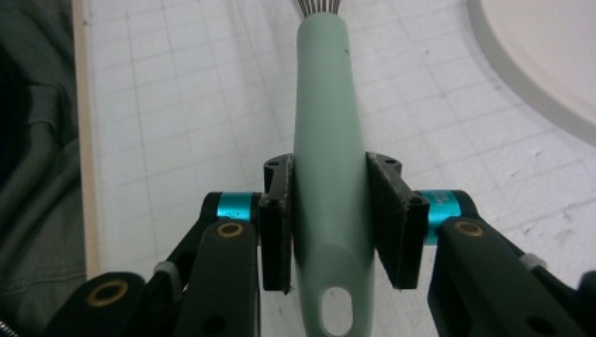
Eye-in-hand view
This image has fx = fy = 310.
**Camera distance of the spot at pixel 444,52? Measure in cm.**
18.3 centimetres.

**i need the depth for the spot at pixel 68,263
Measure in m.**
0.217 metres.

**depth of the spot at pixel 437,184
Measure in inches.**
6.0 inches.

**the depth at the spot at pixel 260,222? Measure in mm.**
72 millimetres.

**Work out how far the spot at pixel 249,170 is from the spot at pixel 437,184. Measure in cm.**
9.5 centimetres.

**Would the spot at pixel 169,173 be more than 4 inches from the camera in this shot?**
Yes.

